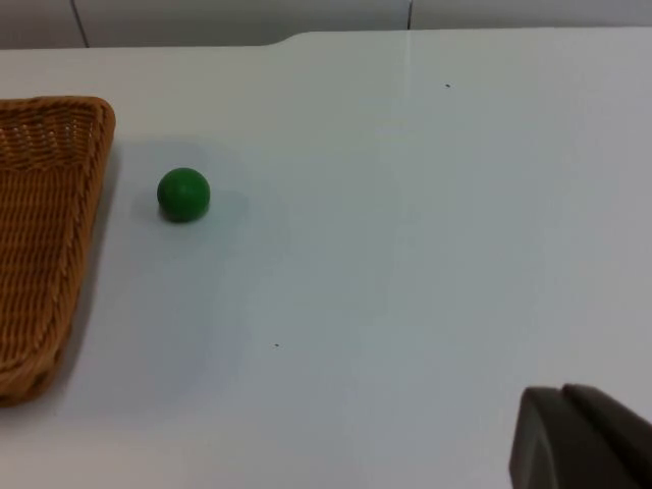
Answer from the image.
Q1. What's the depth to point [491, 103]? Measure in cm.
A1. 65.5 cm.

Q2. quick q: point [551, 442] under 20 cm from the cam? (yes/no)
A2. Yes.

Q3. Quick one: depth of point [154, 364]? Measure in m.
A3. 0.448 m.

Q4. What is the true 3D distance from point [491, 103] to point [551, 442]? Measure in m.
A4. 0.607 m.

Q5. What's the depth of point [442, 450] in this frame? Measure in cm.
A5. 40.3 cm.

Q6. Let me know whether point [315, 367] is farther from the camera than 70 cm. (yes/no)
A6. No.

